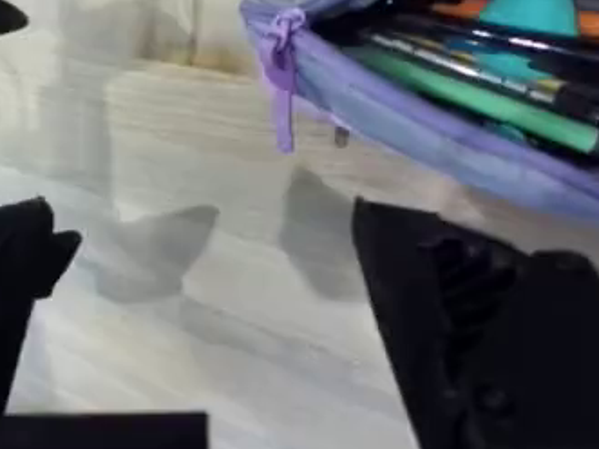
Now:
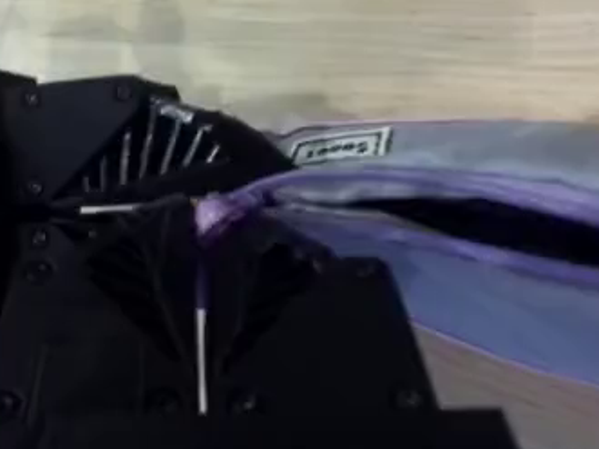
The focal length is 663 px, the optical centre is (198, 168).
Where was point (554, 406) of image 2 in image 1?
[523, 220]
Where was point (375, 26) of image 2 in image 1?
out of view
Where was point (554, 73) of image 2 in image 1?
out of view
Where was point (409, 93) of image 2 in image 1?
out of view
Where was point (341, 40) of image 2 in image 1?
out of view
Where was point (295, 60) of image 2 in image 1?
out of view
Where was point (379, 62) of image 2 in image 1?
out of view
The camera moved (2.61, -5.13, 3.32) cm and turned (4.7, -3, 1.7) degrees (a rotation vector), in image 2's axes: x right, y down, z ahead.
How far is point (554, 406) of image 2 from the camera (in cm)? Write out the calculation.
Same point in image 1: (523, 220)
Lens distortion: small
Without the rotation = (523, 220) rotated by (-4.7, 3, -1.7) degrees = (573, 267)
Disparity in y = 267 - 406 = -139 px
Pixels from centre = 267 - 168 = 99 px
Depth = (focal length × move down - pixels from centre × move ahead) / disparity = (663 × (-5.13) - 99 × 3.32) / (-139) = (-3401.19 - 328.68) / (-139) = -3729.87 / (-139) = 26.8 cm
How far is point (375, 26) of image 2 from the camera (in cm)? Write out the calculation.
Same point in image 1: out of view, so can't triangulate
Depth by eye ≈ 31.3 cm
